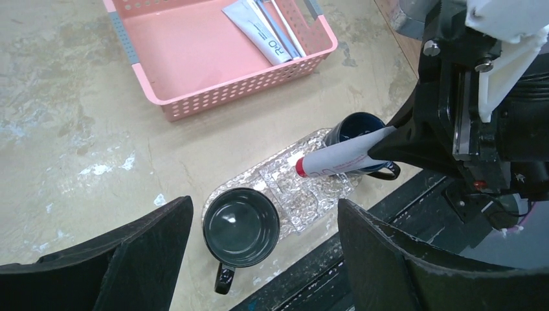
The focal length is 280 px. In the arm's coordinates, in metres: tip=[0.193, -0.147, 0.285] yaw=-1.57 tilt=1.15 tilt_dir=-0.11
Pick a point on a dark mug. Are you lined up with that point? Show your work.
Dark mug: at (360, 123)
Where the gripper would land if lowered vertically: (227, 227)
Error right in the picture ~ 0.189 m
Error up in the picture ~ 0.154 m
Picture right, in the arm's axes = (cos(yaw), sin(yaw)) = (cos(-1.57), sin(-1.57)) = (0.001, -1.000)
Picture up, in the arm's axes = (-sin(yaw), cos(yaw)) = (1.000, 0.001)
Move = error right * picture right + error up * picture up = 0.189 * (0.001, -1.000) + 0.154 * (1.000, 0.001) = (0.154, -0.189) m
Target = tip + move = (0.193, -0.147) + (0.154, -0.189) = (0.347, -0.336) m
Length of the move = sqrt(0.154**2 + (-0.189)**2) = 0.244 m
Lined up (within 0.02 m)? 0.244 >= 0.02, so no
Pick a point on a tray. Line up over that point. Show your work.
Tray: at (201, 67)
Where the gripper would land if lowered vertically: (227, 227)
Error right in the picture ~ -0.058 m
Error up in the picture ~ 0.252 m
Picture right, in the arm's axes = (cos(yaw), sin(yaw)) = (cos(-1.57), sin(-1.57)) = (0.001, -1.000)
Picture up, in the arm's axes = (-sin(yaw), cos(yaw)) = (1.000, 0.001)
Move = error right * picture right + error up * picture up = -0.058 * (0.001, -1.000) + 0.252 * (1.000, 0.001) = (0.252, 0.058) m
Target = tip + move = (0.193, -0.147) + (0.252, 0.058) = (0.445, -0.089) m
Length of the move = sqrt(0.252**2 + 0.058**2) = 0.259 m
Lined up before the move (within 0.02 m)? 0.259 >= 0.02, so no
